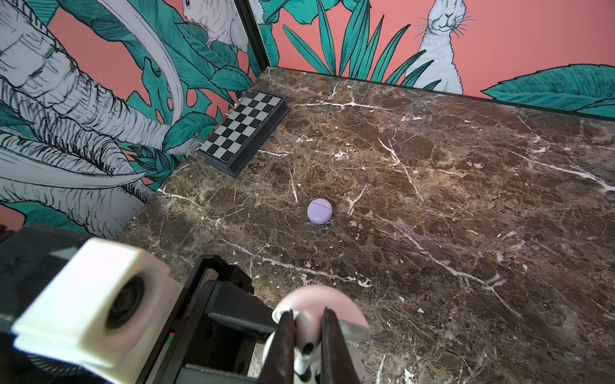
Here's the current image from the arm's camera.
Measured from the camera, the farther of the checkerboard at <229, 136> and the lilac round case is the checkerboard.
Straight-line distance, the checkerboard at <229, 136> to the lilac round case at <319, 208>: 30.9 centimetres.
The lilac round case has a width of 4.8 centimetres.
